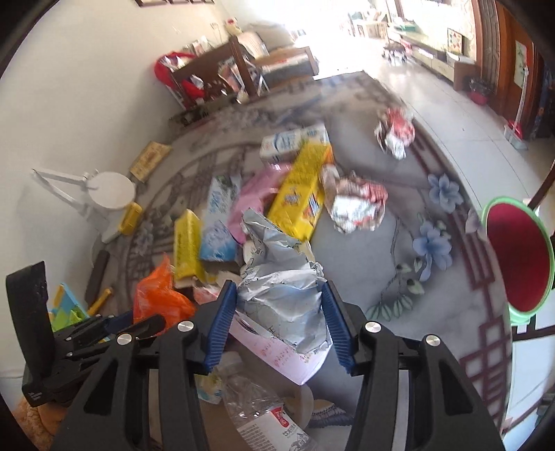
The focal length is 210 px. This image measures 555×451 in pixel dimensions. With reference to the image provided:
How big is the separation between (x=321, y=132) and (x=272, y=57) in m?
1.890

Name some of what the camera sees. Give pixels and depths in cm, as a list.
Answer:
- pink paper [274,350]: 18.8 cm
- crumpled silver wrapper [281,277]: 11.7 cm

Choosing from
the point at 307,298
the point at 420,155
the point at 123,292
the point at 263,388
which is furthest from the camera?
the point at 123,292

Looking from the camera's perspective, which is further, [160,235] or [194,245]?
[160,235]

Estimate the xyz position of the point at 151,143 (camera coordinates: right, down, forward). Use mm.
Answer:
(-508, -361, 689)

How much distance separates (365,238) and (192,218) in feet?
0.804

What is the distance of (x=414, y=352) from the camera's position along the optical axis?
60 millimetres

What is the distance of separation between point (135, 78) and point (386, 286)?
1234 millimetres

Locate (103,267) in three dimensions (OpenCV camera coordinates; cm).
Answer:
(-48.9, 9.5, 43.9)

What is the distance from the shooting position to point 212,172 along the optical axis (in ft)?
1.398

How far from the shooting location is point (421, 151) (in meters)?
0.269

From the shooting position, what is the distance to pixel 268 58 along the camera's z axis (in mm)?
1481

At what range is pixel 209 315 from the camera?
0.086 metres

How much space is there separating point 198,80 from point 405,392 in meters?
1.313

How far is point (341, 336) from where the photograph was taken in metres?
0.078

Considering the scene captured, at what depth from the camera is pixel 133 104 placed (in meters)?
0.666

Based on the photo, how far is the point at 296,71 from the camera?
5.320ft

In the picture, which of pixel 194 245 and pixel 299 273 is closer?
pixel 299 273
